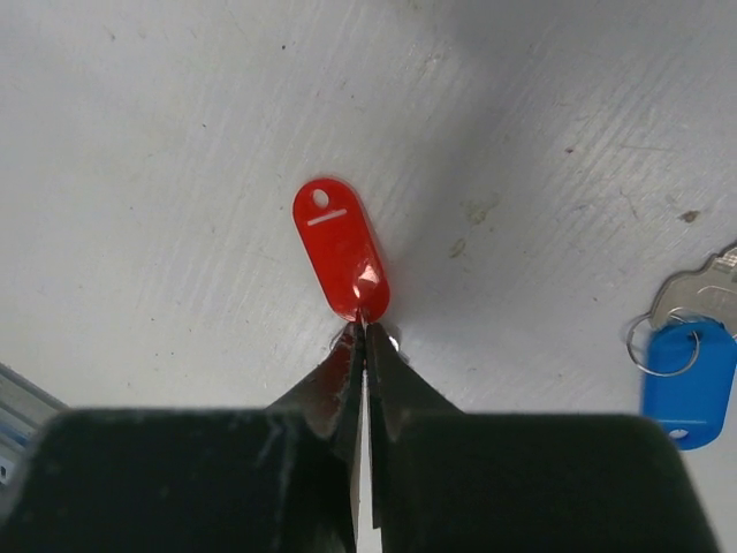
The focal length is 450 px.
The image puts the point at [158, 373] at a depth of 20 cm.
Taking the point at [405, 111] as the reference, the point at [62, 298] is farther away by 7 cm.
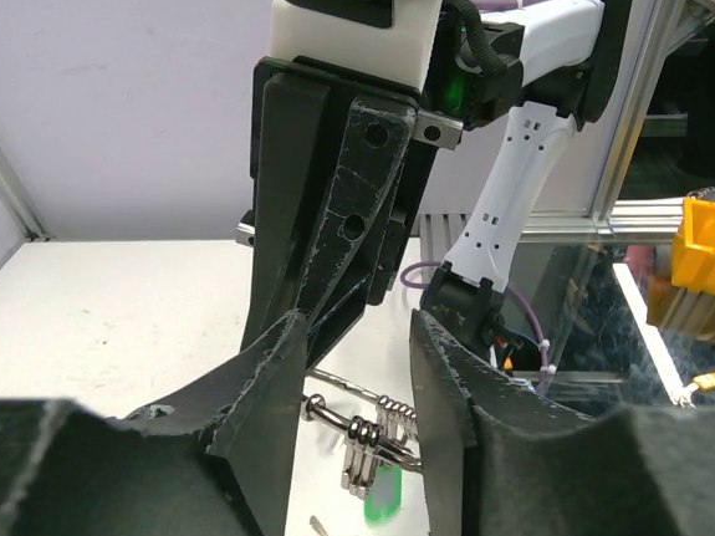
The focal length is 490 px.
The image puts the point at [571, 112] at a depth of 47 cm.
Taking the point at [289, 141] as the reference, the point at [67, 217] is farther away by 73 cm.
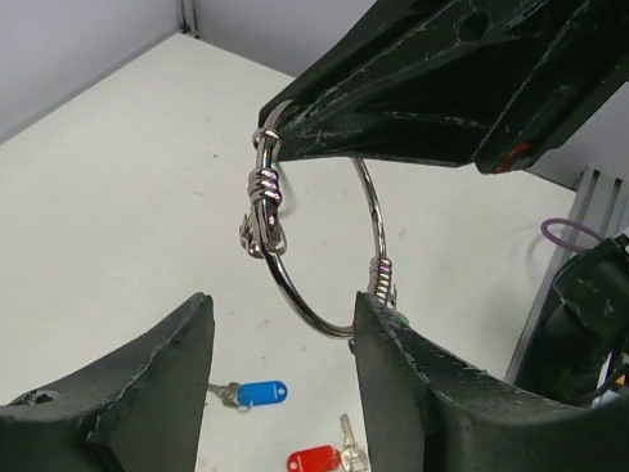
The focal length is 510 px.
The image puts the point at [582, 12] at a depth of 14 cm.
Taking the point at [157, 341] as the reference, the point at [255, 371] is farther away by 40 cm.
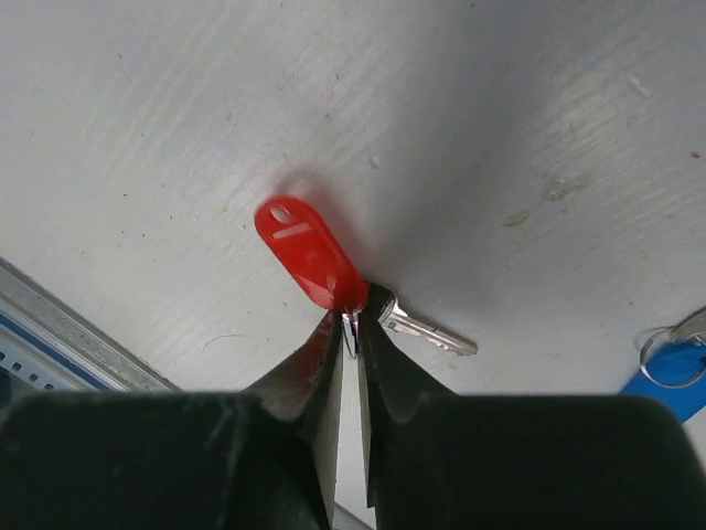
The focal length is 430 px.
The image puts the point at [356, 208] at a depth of 13 cm.
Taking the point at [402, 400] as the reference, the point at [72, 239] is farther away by 10 cm.
